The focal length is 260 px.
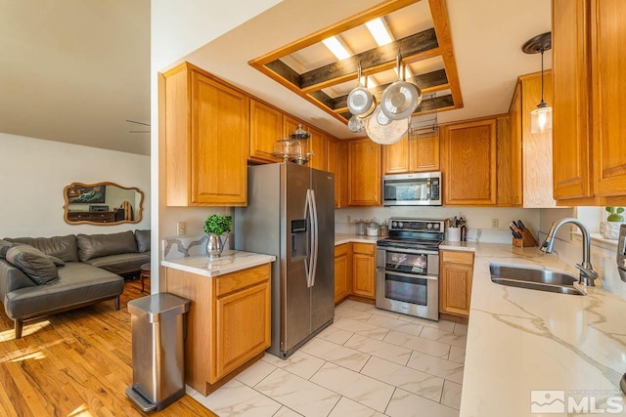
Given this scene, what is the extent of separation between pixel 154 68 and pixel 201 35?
26.8 inches

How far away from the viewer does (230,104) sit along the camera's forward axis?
7.25 feet

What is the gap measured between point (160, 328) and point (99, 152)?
5.07 m

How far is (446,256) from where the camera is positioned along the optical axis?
9.48 feet

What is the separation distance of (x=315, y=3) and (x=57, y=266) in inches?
187

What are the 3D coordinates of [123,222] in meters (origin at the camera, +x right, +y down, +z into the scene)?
(-3.96, 0.29, 5.42)

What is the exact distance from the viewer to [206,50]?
171cm

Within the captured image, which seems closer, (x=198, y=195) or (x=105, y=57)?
(x=198, y=195)

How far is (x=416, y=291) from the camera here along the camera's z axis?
304 centimetres

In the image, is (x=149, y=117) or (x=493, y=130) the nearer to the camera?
(x=493, y=130)

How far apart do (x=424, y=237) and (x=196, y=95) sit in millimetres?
3024

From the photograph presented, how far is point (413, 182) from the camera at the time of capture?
3320 millimetres

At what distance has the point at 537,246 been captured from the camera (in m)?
2.76

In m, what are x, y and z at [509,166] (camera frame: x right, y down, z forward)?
(2.12, -0.45, 2.80)

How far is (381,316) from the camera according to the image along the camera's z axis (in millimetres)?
3086

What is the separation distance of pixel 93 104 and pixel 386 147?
152 inches

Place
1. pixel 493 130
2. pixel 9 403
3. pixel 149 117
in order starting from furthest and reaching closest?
pixel 149 117, pixel 493 130, pixel 9 403

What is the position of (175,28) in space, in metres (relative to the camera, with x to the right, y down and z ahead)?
(-0.98, -1.28, 1.85)

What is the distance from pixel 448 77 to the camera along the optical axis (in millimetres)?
1954

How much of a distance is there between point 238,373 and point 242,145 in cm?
188

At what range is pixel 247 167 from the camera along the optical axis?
238cm

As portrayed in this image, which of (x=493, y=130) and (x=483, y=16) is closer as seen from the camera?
(x=483, y=16)

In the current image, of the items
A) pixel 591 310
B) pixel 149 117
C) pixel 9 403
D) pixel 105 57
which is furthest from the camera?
pixel 149 117
